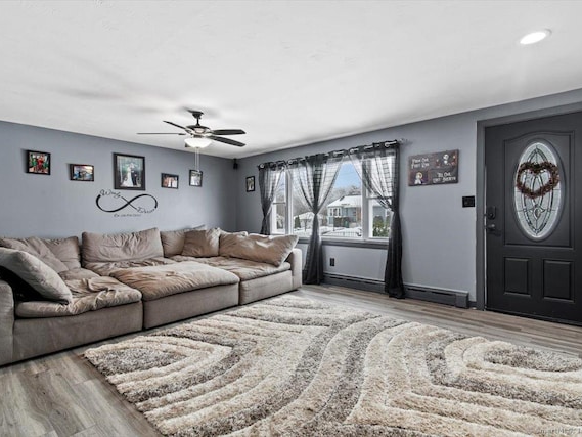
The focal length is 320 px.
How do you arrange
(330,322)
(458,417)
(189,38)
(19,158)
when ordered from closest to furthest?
(458,417), (189,38), (330,322), (19,158)

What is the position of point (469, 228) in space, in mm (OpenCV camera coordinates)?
(2119, 122, 3841)

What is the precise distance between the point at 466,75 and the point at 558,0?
100cm

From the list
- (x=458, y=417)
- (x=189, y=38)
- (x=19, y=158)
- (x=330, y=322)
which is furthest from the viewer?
(x=19, y=158)

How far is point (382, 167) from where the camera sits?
15.1 ft

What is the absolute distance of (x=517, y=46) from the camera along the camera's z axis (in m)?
2.37

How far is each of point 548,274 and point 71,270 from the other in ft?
18.0

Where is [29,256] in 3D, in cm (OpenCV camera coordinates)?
(-207, 30, 256)

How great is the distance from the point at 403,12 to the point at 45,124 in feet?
14.9

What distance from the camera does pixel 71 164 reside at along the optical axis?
465 cm

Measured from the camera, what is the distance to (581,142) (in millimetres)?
3186

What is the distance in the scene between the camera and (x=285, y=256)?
4.68 meters

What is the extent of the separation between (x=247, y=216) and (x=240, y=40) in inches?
177

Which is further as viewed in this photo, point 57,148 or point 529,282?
point 57,148

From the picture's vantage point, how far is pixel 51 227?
4496 mm

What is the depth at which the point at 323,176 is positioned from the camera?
5274 millimetres

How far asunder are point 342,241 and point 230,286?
1.98 meters

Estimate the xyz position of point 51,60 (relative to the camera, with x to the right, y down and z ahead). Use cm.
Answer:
(-187, -123, 253)

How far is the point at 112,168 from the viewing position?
16.6 feet

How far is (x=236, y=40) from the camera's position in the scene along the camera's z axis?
228 centimetres

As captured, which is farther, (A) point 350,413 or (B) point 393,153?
(B) point 393,153

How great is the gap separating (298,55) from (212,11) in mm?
763
